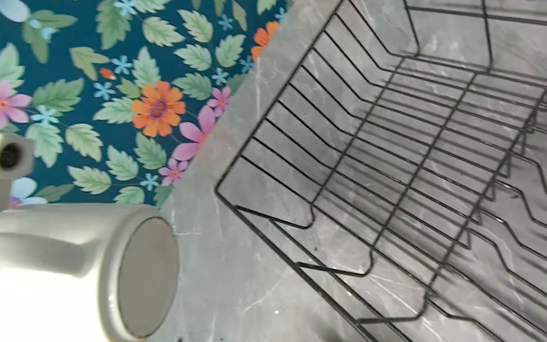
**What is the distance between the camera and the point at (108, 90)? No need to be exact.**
70 centimeters.

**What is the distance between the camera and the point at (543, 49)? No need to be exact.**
36 centimeters.

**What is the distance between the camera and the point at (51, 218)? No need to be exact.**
23 centimeters.

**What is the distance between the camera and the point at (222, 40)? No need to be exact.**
78 centimeters.

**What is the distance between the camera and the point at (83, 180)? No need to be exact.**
73 centimeters.

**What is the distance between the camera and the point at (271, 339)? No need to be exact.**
44 centimeters.

